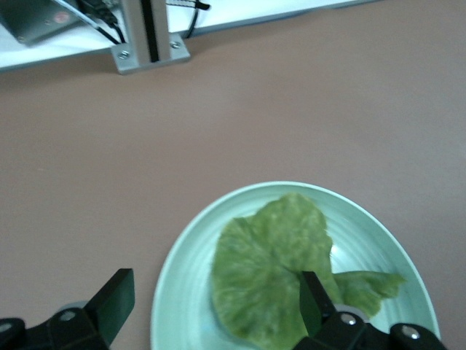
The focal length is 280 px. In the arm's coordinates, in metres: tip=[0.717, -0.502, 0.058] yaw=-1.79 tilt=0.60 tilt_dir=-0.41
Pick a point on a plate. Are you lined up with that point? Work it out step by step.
Plate: pixel (185, 324)
Where the gripper would land if lowered straight down: (213, 294)
Gap right in the picture ~ -0.019 m
Gap up in the picture ~ -0.019 m
Picture right, in the arm's axes = (cos(yaw), sin(yaw)) = (cos(-1.79), sin(-1.79)) = (-0.217, -0.976)
Picture up, in the arm's axes = (-sin(yaw), cos(yaw)) = (0.976, -0.217)
Move = gap right * picture right + gap up * picture up = -0.019 * (-0.217, -0.976) + (-0.019) * (0.976, -0.217) = (-0.014, 0.023) m
Goal = tip + move = (0.717, -0.502) + (-0.014, 0.023) = (0.703, -0.479) m
Distance to move = sqrt((-0.014)**2 + 0.023**2) = 0.027 m
Lined up (within 0.02 m)? 0.027 >= 0.02, so no
